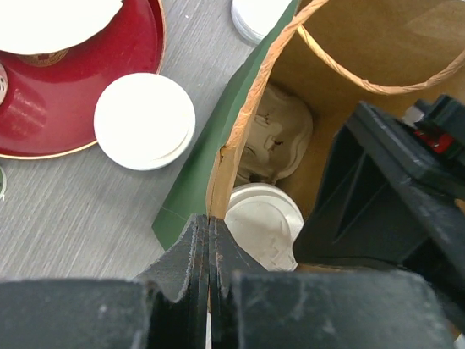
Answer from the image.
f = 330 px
How wide does the white lid at (144, 112) measure?
[A] 40 mm
[B] 413 mm
[C] 190 mm
[D] 88 mm
Answer:
D
what is distance of the red plate to the camera
[A] 392 mm
[B] 758 mm
Answer:
A
Identify whichever of the bag and the white lid at (144, 112) lies farther from the camera.
[A] the bag
[B] the white lid
Answer:
B
